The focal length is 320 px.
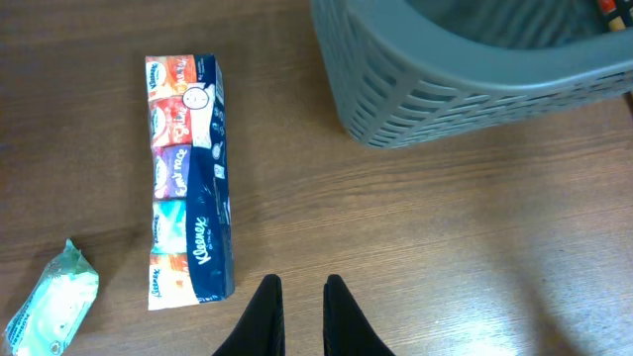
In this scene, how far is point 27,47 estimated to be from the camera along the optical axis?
0.407 metres

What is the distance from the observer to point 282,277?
1.207ft

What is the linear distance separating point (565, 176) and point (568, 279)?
5.01 inches

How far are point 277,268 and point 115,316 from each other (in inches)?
7.29

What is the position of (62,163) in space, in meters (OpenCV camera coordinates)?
(-0.303, -0.017, 0.381)

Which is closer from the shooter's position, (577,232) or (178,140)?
(178,140)

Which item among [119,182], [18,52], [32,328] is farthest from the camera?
[18,52]

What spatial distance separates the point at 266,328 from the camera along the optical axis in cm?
6.3

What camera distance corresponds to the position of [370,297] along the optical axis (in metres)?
0.368

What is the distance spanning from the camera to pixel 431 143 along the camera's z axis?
1.329ft

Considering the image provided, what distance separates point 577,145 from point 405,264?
0.912 feet

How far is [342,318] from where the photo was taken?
66 mm

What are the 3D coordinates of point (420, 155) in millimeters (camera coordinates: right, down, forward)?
(130, -28, 402)

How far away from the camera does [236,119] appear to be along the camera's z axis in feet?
1.316

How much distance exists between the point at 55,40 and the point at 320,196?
394 mm

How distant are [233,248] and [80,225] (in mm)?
178

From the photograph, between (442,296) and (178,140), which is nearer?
(178,140)

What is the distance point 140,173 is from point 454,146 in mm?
387

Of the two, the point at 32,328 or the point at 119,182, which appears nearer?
the point at 32,328

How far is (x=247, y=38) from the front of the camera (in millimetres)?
423

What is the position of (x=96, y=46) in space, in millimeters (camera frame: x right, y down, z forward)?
(-283, -169, 412)

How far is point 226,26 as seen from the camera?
0.425m

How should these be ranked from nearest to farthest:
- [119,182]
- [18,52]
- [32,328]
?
[32,328], [119,182], [18,52]
